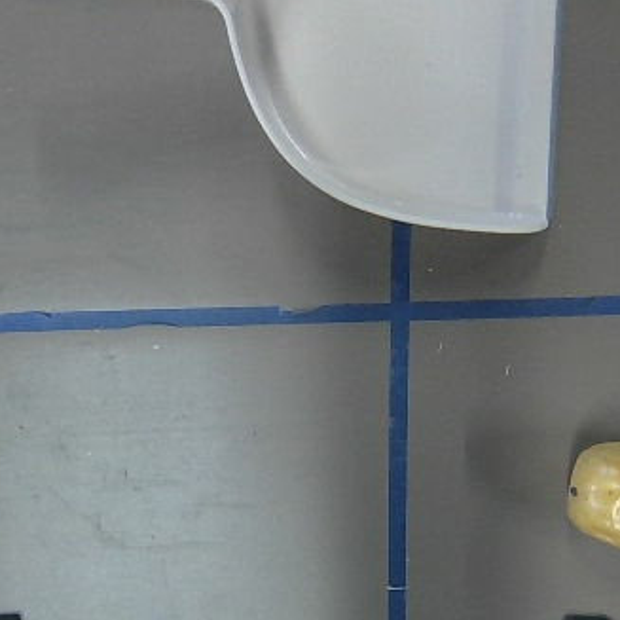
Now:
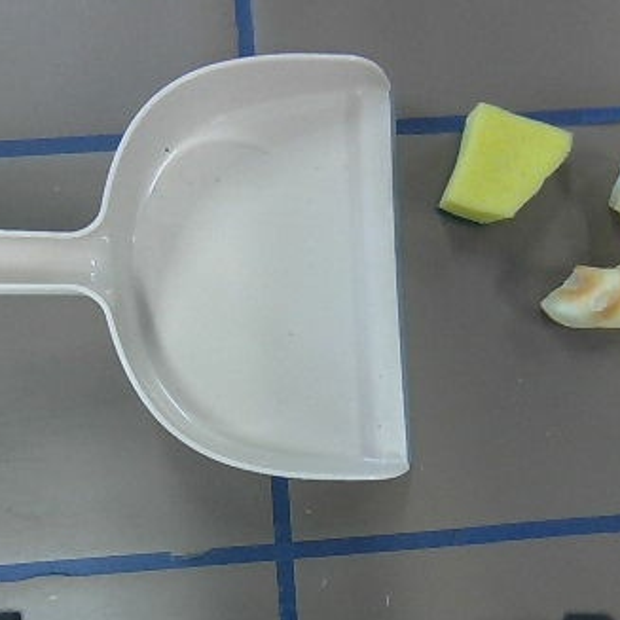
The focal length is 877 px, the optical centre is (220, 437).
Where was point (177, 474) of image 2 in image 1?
[290, 223]
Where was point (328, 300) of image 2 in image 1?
[475, 25]
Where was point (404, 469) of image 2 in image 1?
[542, 225]
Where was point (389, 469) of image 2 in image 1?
[525, 223]
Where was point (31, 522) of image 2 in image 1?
[134, 267]
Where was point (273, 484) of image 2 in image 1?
[395, 237]
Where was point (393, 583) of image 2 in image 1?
[516, 351]
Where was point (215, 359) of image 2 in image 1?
[340, 92]
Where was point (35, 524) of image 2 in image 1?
[138, 269]
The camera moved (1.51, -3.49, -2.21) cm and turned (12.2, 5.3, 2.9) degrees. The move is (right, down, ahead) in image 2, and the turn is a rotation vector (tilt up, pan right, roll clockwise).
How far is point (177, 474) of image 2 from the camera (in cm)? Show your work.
Same point in image 1: (290, 223)
Lens distortion: small
Without the rotation = (290, 223) rotated by (-12.2, -5.3, -2.9) degrees = (202, 413)
Shift in y = 413 - 474 = -61 px
Pixels from centre = 413 - 437 = -24 px
Depth = (focal length · move down - pixels from centre · move ahead) / shift = (877 · (-3.49) - (-24) · (-2.21)) / (-61) = (-3060.73 - 53.04) / (-61) = -3113.77 / (-61) = 51.0 cm
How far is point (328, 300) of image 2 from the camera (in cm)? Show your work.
Same point in image 1: (475, 25)
Lens distortion: small
Without the rotation = (475, 25) rotated by (-12.2, -5.3, -2.9) degrees = (359, 232)
Shift in y = 232 - 300 = -68 px
Pixels from centre = 232 - 437 = -205 px
Depth = (focal length · move down - pixels from centre · move ahead) / shift = (877 · (-3.49) - (-205) · (-2.21)) / (-68) = (-3060.73 - 453.05) / (-68) = -3513.78 / (-68) = 51.7 cm
